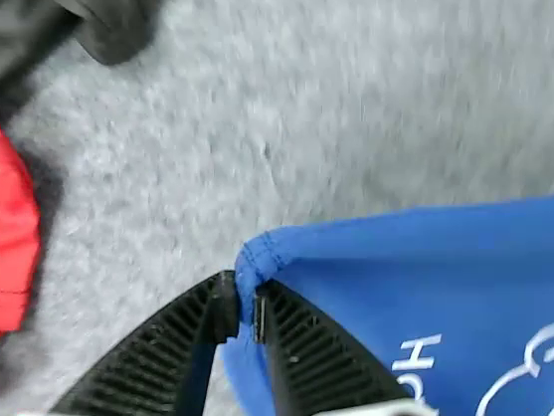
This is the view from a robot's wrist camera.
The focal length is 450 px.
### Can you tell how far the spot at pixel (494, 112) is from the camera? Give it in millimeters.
It's 206 mm away.

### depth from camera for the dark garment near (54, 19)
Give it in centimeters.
It's about 17.4 cm away.

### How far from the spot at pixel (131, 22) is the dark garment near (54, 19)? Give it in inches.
Best guess: 1.2 in.

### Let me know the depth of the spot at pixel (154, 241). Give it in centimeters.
Depth: 20.5 cm.

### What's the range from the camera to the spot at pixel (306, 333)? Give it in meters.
Estimated at 0.103 m.

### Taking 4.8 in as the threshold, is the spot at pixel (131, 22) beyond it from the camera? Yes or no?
Yes.

